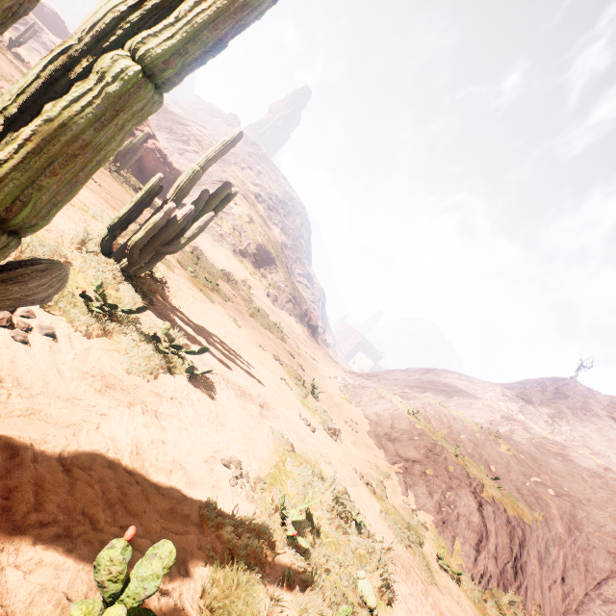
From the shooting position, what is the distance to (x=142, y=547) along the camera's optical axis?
231 cm

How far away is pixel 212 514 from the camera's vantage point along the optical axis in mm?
2943

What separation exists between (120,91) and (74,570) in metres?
2.77

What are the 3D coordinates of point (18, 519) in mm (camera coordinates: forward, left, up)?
(1851, 1738, -1269)

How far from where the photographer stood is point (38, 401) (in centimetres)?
261

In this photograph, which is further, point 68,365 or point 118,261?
point 118,261

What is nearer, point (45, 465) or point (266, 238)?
point (45, 465)

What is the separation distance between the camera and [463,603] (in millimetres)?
7355

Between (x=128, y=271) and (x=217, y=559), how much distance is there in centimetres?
532

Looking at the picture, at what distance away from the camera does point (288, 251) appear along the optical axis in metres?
65.2

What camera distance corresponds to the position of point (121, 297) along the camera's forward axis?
5121 millimetres

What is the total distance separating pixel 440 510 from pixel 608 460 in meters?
28.8

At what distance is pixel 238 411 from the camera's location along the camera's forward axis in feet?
18.9

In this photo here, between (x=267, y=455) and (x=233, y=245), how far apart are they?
30.8m

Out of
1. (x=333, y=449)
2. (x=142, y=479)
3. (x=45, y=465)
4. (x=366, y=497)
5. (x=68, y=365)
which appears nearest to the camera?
(x=45, y=465)

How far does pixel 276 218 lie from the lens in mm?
65938

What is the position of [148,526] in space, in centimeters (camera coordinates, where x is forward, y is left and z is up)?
(249, 129, -177)

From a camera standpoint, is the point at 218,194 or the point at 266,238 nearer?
the point at 218,194

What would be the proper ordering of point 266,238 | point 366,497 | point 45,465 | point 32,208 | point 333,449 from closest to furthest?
point 32,208 → point 45,465 → point 366,497 → point 333,449 → point 266,238

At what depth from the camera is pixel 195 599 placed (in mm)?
2336

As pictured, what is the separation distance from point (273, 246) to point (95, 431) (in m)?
46.1

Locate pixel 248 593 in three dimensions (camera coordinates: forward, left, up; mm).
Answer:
(2656, 510, -2461)

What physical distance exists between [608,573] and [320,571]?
15516mm
